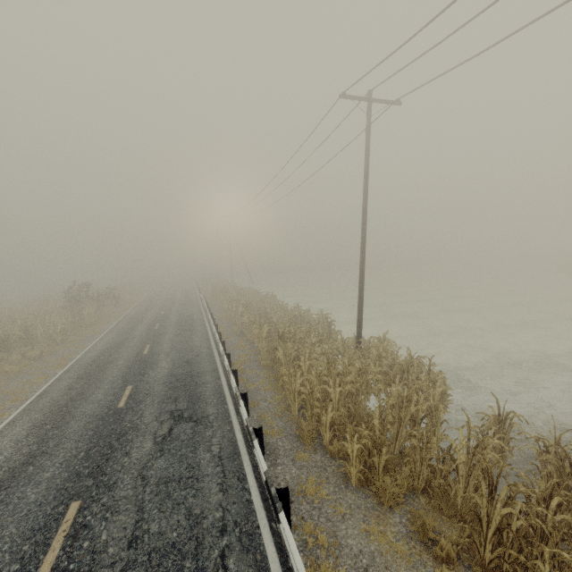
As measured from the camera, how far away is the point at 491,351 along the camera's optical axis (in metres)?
15.0

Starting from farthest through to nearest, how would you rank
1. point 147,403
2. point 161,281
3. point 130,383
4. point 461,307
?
point 161,281
point 461,307
point 130,383
point 147,403

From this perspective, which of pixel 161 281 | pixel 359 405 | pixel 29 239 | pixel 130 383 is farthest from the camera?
pixel 29 239

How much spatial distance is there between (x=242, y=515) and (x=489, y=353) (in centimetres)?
1461

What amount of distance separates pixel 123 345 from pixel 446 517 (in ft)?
57.5

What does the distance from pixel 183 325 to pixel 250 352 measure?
8351 millimetres

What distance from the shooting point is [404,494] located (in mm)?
6172

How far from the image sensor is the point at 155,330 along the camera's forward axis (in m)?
20.6

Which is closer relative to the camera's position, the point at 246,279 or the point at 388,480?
the point at 388,480

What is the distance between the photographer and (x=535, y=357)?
46.0ft

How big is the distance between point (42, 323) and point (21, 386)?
12.1m

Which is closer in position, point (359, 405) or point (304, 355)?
point (359, 405)

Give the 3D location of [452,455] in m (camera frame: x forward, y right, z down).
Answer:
(5.76, 3.36, 3.41)

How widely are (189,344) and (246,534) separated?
41.5 ft

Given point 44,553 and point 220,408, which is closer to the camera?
point 44,553

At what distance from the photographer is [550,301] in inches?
1051

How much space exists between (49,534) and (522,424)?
1216cm

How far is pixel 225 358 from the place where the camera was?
12.1 m

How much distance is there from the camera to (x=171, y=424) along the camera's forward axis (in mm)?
8781
